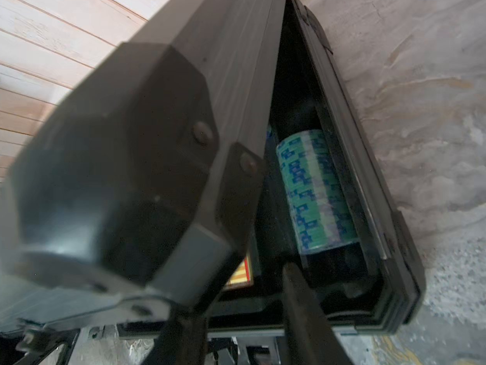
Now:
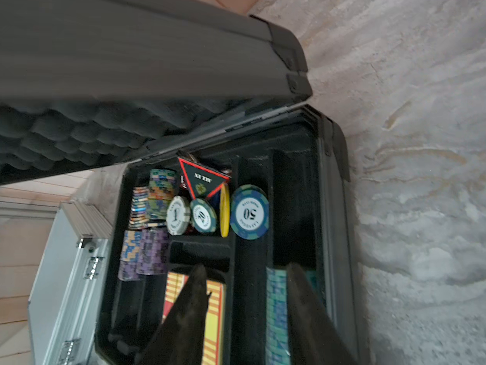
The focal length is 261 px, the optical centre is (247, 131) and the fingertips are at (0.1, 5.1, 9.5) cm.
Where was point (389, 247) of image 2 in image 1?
[391, 183]
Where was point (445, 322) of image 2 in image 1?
[447, 247]
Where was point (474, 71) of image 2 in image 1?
out of view
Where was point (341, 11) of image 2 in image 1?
out of view
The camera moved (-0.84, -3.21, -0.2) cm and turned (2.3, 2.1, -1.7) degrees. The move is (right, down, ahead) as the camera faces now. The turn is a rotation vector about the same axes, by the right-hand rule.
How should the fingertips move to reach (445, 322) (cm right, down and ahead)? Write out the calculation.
Match in image 1: (447, 247)
Lens distortion: small, but non-square pixels can throw off triangulation
Depth by eye ~ 14.8 cm
Right of the camera ~ 11.3 cm
Down from the camera ~ 10.1 cm
From the fingertips = (right, down, depth) - fingertips = (11.3, 10.1, 14.8) - (0.1, 5.1, 9.5) = (11.2, 5.0, 5.3) cm
Would the fingertips close on that exact spot? no
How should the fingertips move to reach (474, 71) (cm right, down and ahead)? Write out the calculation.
Match in image 1: out of view, so can't triangulate
Depth by eye ~ 16.9 cm
Right of the camera ~ 14.8 cm
Down from the camera ~ -3.6 cm
From the fingertips = (right, down, depth) - fingertips = (14.8, -3.6, 16.9) - (0.1, 5.1, 9.5) = (14.7, -8.7, 7.4) cm
Would the fingertips close on that exact spot? no
